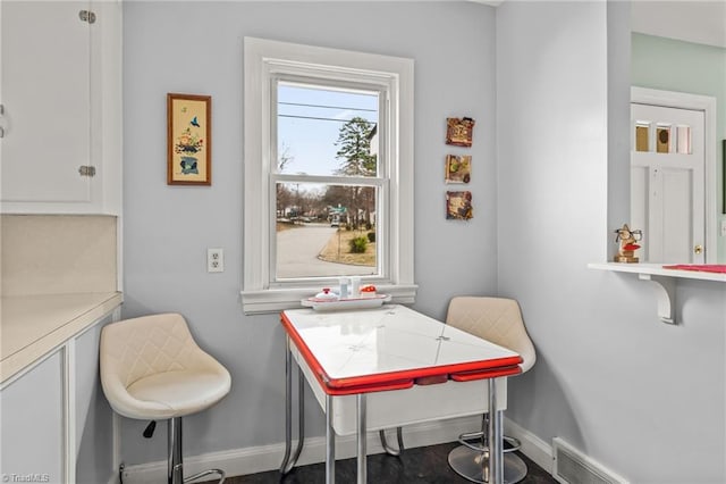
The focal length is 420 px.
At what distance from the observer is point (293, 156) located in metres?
2.39

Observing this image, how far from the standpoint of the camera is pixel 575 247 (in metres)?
2.05

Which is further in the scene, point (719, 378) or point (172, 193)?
point (172, 193)

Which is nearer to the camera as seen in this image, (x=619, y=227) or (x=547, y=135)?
(x=619, y=227)

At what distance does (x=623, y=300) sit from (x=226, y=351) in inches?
74.6

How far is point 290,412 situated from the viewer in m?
2.19

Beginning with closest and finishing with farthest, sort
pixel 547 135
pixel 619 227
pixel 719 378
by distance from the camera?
pixel 719 378
pixel 619 227
pixel 547 135

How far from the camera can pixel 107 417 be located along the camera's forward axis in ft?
6.21

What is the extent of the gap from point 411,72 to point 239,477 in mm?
2403

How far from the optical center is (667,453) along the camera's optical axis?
163 centimetres

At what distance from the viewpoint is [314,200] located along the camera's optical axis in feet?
7.99

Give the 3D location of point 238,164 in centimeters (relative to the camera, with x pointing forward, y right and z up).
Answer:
(221, -65, 41)

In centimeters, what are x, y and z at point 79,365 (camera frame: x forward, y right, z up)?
(153, -102, -45)

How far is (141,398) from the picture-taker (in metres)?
1.69

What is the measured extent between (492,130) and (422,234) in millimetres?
821

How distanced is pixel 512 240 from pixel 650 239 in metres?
0.95

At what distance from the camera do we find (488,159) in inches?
105

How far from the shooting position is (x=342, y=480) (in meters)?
2.14

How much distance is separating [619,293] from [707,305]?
35 cm

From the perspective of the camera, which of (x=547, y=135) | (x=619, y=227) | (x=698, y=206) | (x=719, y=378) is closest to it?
(x=719, y=378)

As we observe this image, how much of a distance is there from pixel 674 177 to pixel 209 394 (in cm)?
305

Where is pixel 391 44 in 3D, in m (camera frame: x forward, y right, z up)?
(2.47, 0.17, 1.15)
